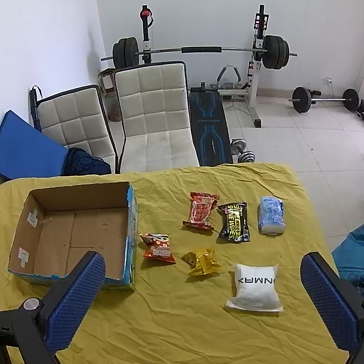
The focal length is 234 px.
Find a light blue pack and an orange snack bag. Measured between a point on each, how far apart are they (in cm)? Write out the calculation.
Light blue pack: at (271, 215), depth ≈ 59.4 cm
Orange snack bag: at (159, 247), depth ≈ 53.1 cm
Difference across the image ≈ 29.1 cm
Depth difference = 59.4 - 53.1 = 6.3 cm
Distance = √(difference across the image² + depth difference²) = √(29.1² + 6.3²) = 29.8 cm
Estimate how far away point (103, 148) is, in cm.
118.4
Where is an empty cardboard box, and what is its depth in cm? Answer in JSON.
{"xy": [75, 236], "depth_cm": 57.7}
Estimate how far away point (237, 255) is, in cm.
56.0
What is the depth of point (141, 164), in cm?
117.5
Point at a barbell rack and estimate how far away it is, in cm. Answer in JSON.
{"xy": [201, 50], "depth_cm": 168.5}
